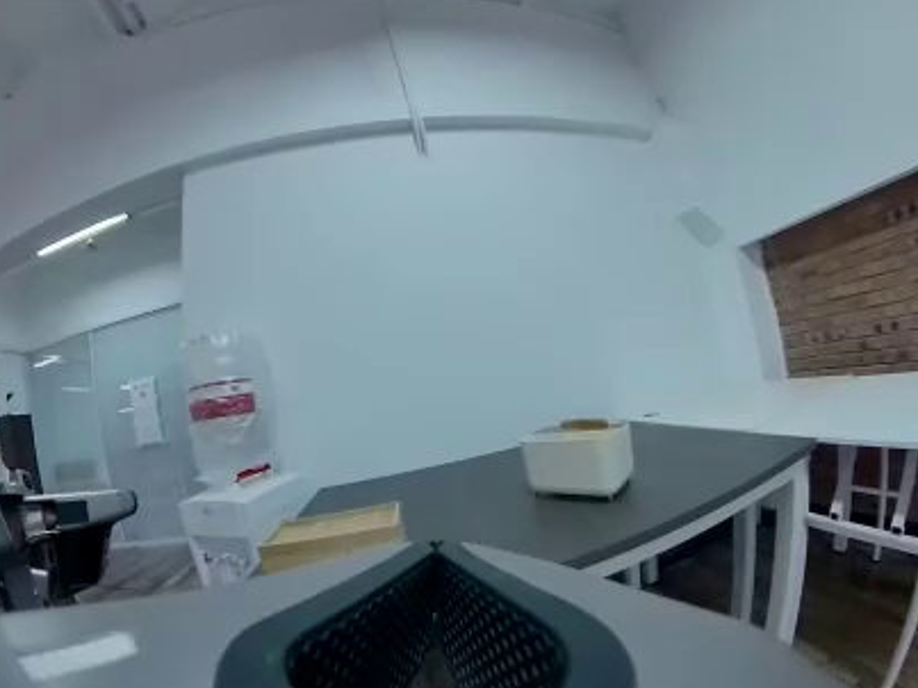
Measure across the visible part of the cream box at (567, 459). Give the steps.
Actual span ~ 21.2 cm
Edge pixels: (522, 459), (632, 459)
Span in pixels = 632 - 522 = 110 px
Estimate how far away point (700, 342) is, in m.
1.284
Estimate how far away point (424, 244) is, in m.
1.154
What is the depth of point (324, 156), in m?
1.121
